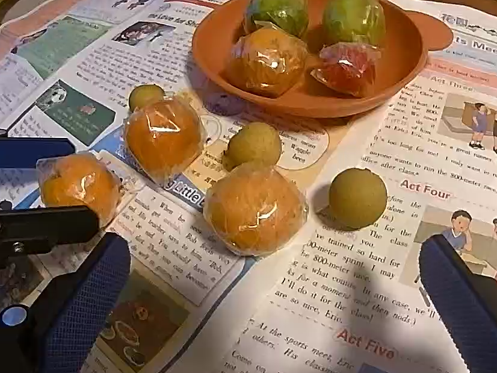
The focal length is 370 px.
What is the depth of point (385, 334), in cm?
12.4
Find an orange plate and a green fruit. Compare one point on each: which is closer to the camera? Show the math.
Orange plate: at (414, 34), depth ≈ 21.4 cm
Green fruit: at (357, 192), depth ≈ 14.6 cm
Depths: 14.6 < 21.4
Closer to the camera: green fruit
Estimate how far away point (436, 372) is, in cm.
10.9
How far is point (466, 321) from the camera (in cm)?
7.7
